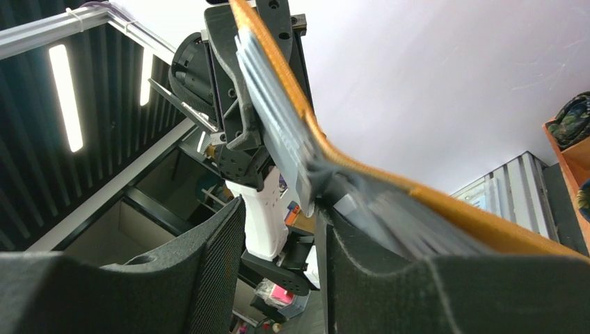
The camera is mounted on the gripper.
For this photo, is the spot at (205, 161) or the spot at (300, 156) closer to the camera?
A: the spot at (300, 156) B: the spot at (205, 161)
A

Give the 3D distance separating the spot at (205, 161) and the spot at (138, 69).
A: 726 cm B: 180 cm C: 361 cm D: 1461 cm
B

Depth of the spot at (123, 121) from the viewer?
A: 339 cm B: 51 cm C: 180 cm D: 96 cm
A

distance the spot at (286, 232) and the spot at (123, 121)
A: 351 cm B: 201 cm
A

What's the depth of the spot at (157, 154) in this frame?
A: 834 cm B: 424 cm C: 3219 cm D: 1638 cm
B

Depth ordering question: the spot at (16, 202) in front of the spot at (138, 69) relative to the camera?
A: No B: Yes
B

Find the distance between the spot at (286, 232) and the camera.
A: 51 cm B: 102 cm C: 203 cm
A

